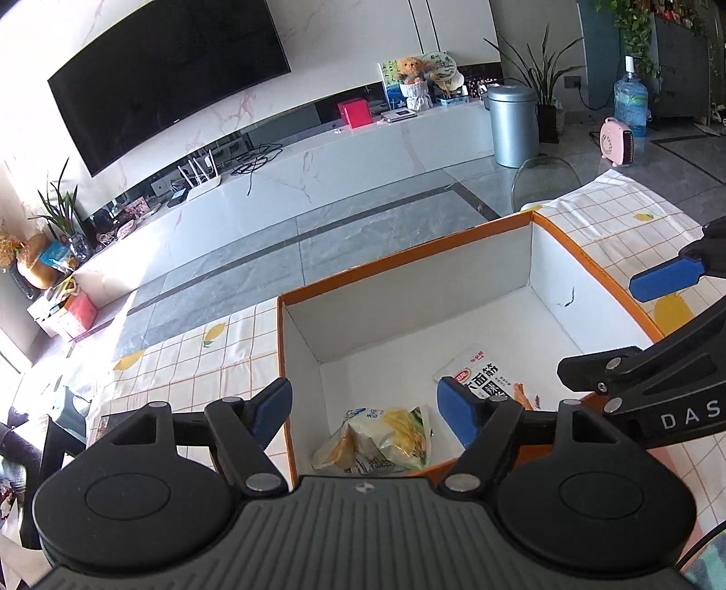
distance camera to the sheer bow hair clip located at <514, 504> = no sheer bow hair clip in view
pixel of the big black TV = <168, 76>
